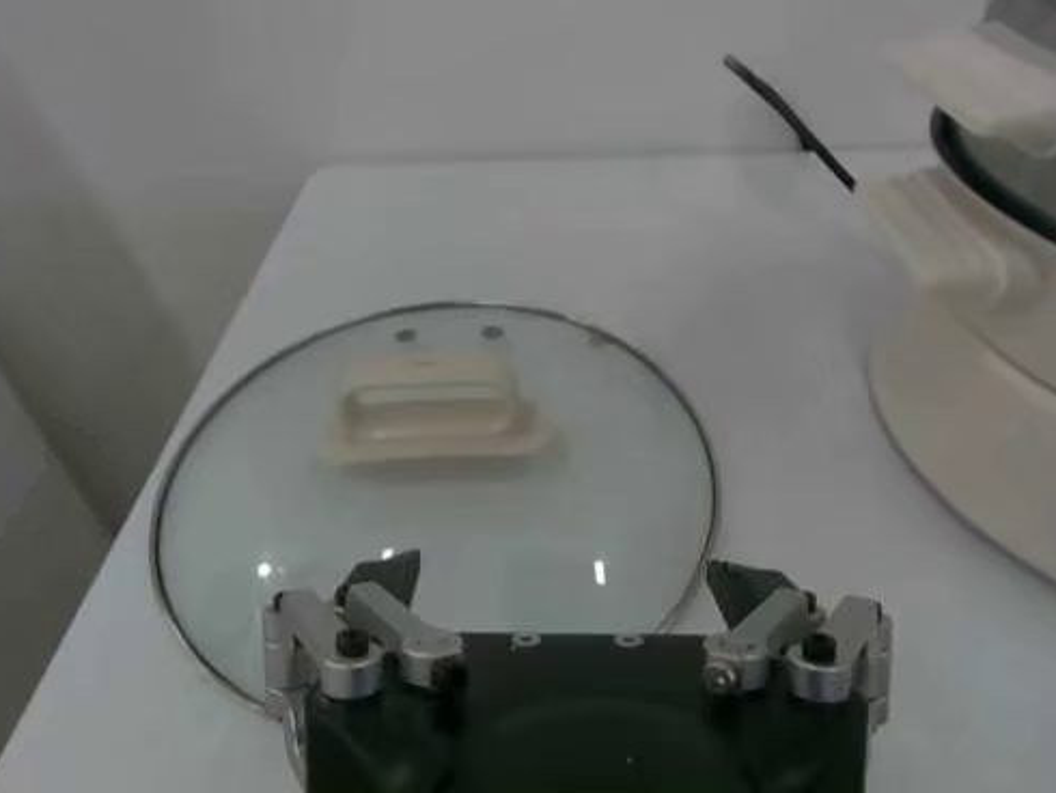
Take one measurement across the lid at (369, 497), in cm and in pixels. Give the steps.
Real span ≈ 27.9 cm
Opposite edges: (153, 536), (704, 437)
Span in pixels = √((704 − 153)² + (536 − 437)²) = 560 px
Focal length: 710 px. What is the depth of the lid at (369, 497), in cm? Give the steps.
Distance = focal length × real span / span in pixels = 710 × 27.9 / 560 = 35.4 cm
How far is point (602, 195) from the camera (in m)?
0.577
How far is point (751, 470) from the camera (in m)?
0.362
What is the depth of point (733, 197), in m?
0.571
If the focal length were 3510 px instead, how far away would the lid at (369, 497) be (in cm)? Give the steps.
Distance = focal length × real span / span in pixels = 3510 × 27.9 / 560 = 174.9 cm
